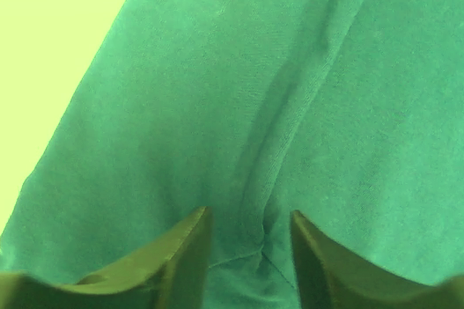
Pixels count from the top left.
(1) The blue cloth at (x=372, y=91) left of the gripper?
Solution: No.
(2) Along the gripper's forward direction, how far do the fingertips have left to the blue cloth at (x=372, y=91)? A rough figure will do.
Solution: 5 cm in the pointing direction.
